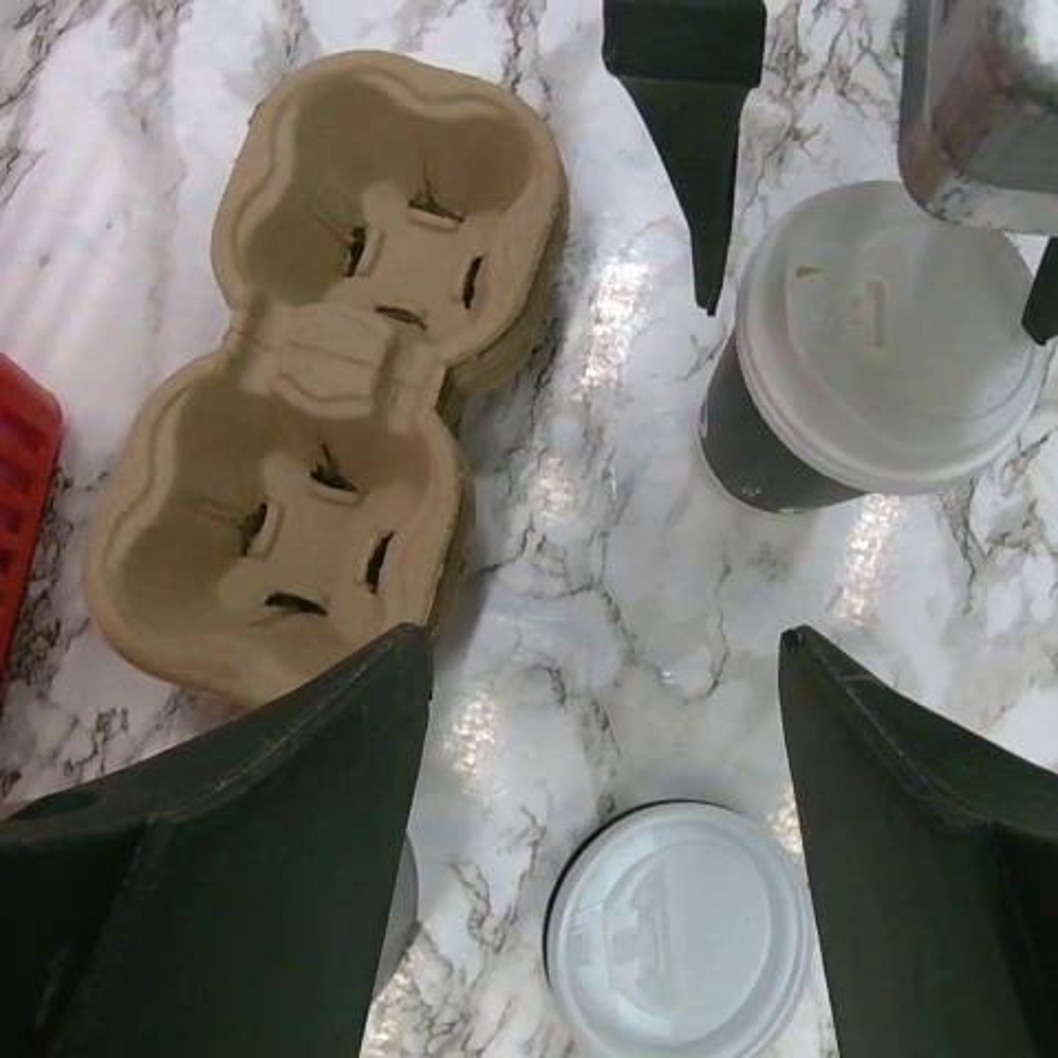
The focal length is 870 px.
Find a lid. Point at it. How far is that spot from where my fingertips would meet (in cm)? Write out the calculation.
Where the fingertips would meet: at (603, 648), depth ≈ 14.9 cm
Lid: at (887, 353), depth ≈ 22.5 cm
Forward = object depth - fingertip depth = 22.5 - 14.9 = 7.6 cm
Right of the fingertips ≈ 7.1 cm
Down from the fingertips ≈ -6.7 cm
Straight-line distance = √(forward² + right² + down²) = √(7.6² + 7.1² + (-6.7)²) = 12.4 cm
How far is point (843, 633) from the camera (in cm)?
33.7
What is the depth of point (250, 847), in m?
0.08
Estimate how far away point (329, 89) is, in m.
0.29
